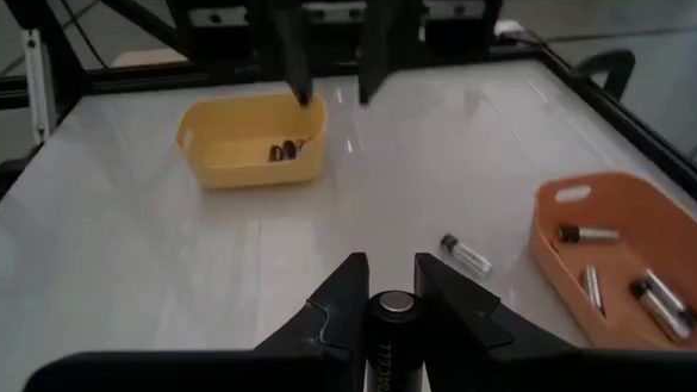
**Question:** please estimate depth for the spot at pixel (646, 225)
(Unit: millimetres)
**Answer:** 315

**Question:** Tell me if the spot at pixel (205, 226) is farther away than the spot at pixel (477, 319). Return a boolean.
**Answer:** true

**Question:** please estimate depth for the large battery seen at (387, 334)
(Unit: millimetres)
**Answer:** 81

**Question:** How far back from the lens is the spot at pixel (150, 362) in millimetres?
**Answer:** 35

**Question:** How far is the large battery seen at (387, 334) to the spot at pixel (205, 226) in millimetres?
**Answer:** 337

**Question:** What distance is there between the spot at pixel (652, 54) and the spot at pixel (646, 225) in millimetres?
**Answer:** 3050

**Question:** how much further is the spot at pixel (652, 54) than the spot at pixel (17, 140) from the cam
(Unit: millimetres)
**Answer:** 2063

